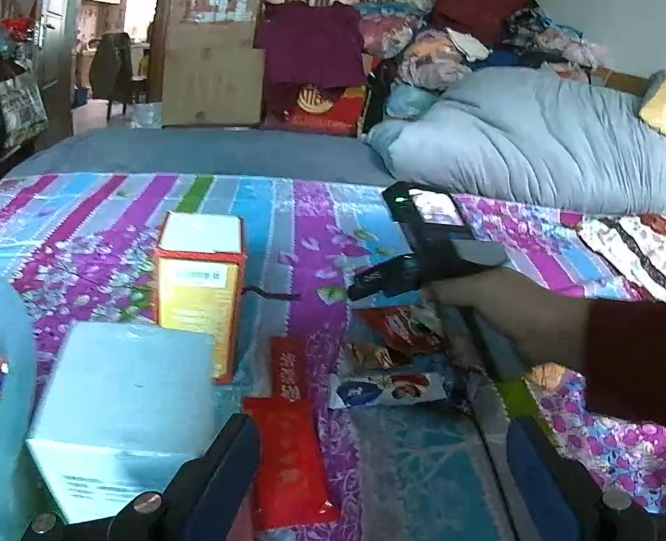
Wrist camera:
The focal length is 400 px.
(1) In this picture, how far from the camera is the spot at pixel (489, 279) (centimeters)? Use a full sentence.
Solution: The distance between the lens and the spot at pixel (489, 279) is 30.4 centimeters.
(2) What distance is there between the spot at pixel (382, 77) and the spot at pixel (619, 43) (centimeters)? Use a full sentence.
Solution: Going straight from the spot at pixel (382, 77) to the spot at pixel (619, 43) covers 103.3 centimeters.
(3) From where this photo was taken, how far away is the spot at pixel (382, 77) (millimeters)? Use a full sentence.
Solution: The spot at pixel (382, 77) is at a depth of 1608 millimeters.
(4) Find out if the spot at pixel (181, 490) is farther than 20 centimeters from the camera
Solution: No.
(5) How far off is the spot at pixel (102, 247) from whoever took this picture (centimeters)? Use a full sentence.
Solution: The range from the camera to the spot at pixel (102, 247) is 52.5 centimeters.
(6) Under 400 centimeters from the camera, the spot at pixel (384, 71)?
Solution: Yes.
